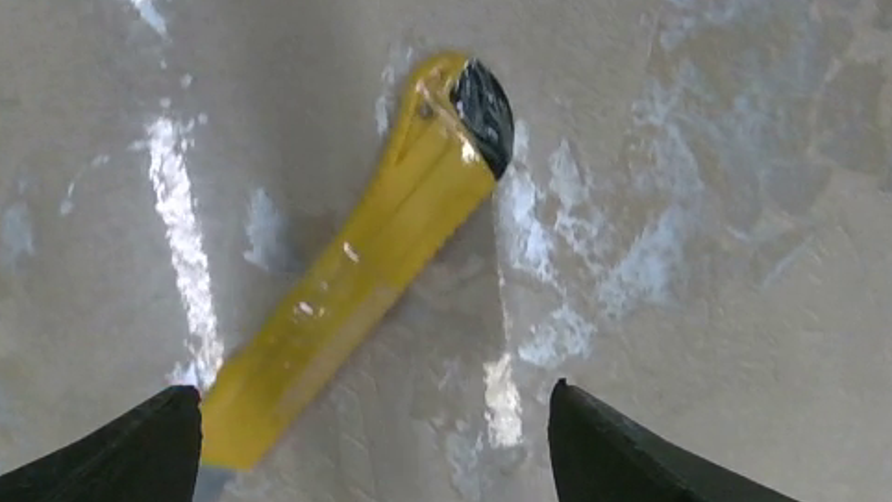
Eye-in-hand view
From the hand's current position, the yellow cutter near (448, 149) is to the right.
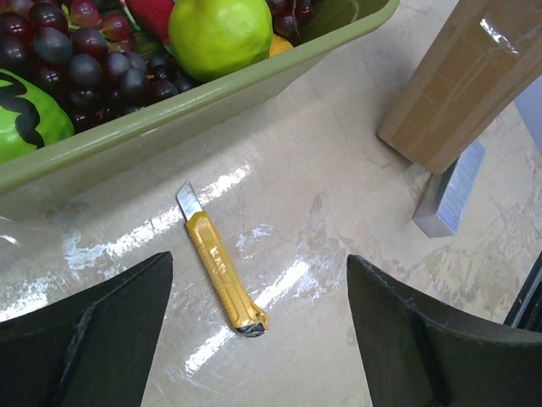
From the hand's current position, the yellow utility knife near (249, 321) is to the left.
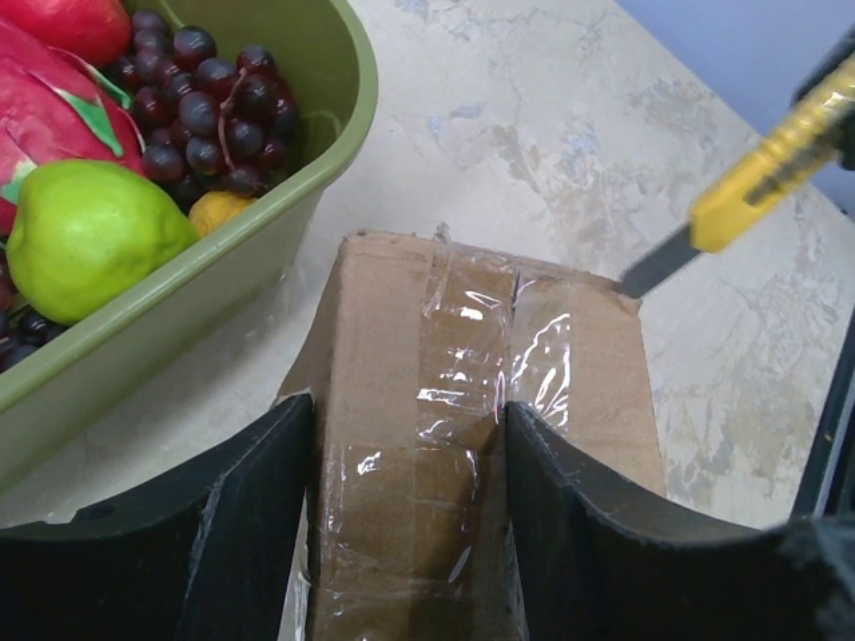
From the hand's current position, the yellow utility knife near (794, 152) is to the right.
